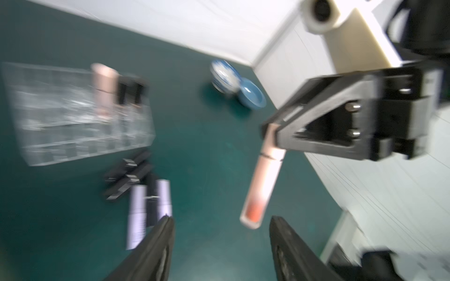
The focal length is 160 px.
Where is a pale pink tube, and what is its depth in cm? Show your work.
Location: (269, 163)
Edges: (249, 228), (275, 143)
Size in pixels = √((275 - 249)² + (228 - 143)²) = 89 px
Real size ≈ 7.8 cm
Depth = focal length · real size / size in pixels = 160 · 7.8 / 89 = 14.0 cm
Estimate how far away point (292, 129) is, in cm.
12.4
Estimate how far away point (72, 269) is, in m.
0.182
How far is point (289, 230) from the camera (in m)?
0.079
